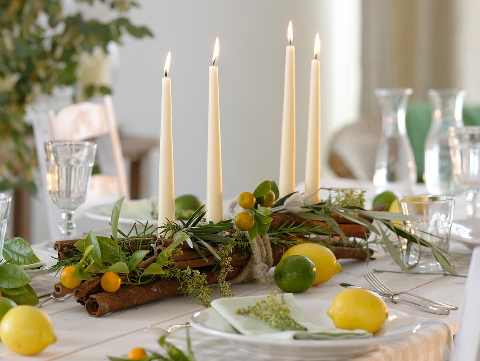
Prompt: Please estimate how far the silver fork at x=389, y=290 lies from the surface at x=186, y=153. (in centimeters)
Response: 38.2 cm

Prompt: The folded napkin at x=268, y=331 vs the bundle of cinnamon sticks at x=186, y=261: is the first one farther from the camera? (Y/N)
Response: N

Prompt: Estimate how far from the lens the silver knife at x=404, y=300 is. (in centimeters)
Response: 128.1 cm

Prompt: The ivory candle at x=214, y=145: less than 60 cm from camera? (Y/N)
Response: N

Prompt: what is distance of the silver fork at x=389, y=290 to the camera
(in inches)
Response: 52.5 in

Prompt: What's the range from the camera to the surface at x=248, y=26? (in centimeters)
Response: 154.3 cm

